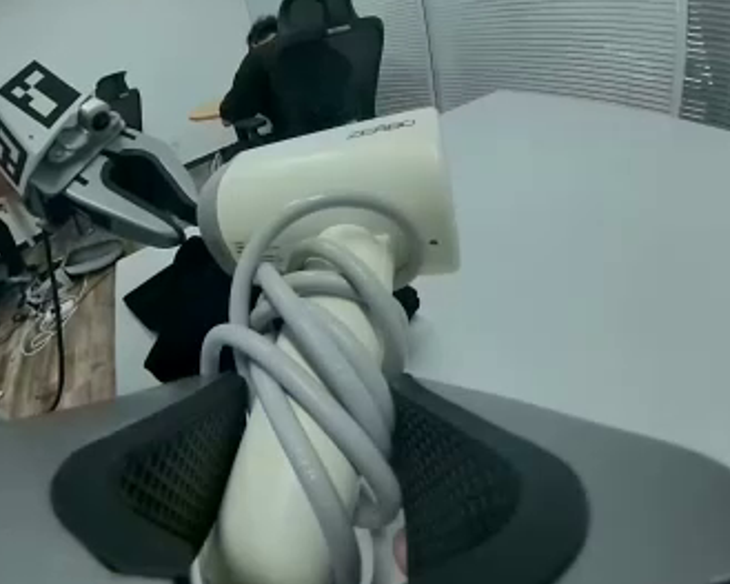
Prompt: Distance from camera to the spot at pixel column 493, row 25: does it exceed 0.7 metres? True or false?
Response: True

Prompt: Distance from camera to the spot at pixel column 389, row 396: does it exceed 0.2 metres? True or false?
Response: False

Prompt: Distance from camera to the spot at pixel column 365, row 163: does it exceed 0.09 metres? True or false?
Response: True

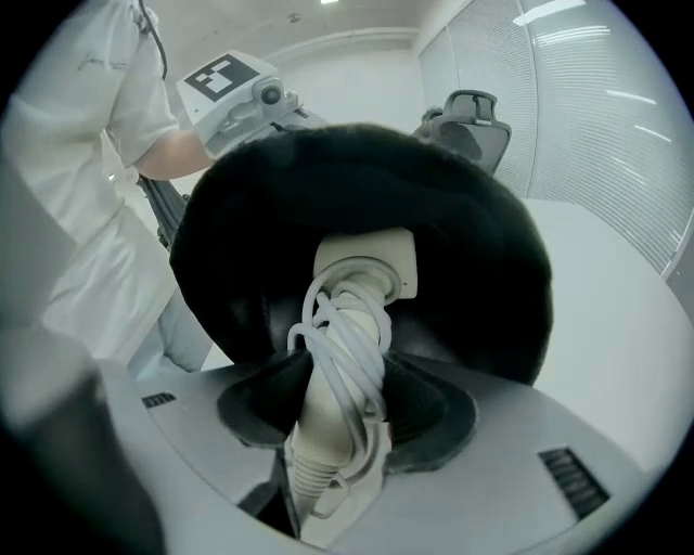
Prompt: Distance from camera to the hair dryer at column 364, row 269: does it exceed 0.3 metres? True or false?
Response: False

Prompt: Distance from camera to the spot at pixel column 318, row 397: does it exceed 0.05 metres? True or false?
Response: True

Prompt: Distance from camera to the spot at pixel column 362, row 397: does it exceed 0.04 metres? True or false?
Response: True

